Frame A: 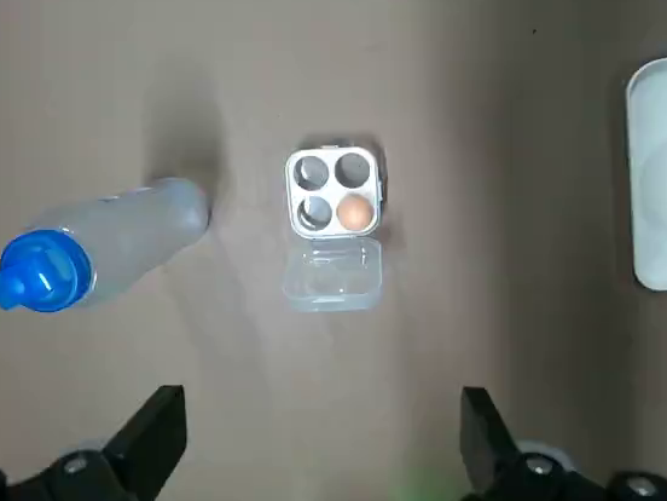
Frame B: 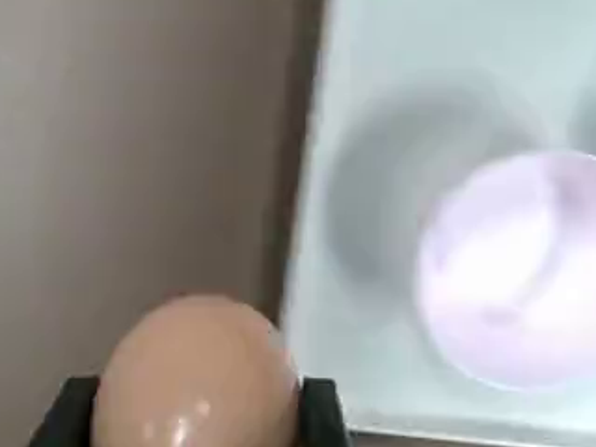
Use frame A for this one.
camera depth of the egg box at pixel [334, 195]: 53.8 centimetres
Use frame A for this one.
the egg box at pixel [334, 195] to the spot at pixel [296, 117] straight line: 10.1 centimetres
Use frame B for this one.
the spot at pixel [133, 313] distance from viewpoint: 38.7 centimetres
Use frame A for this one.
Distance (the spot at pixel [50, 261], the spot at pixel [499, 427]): 34.7 centimetres
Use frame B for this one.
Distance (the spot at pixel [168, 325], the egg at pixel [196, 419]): 2.2 centimetres
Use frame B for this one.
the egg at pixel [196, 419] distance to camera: 12.9 centimetres
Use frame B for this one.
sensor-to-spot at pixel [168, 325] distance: 14.4 centimetres
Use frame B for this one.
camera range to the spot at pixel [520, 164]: 37.3 centimetres
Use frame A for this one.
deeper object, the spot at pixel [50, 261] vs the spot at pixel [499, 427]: the spot at pixel [50, 261]
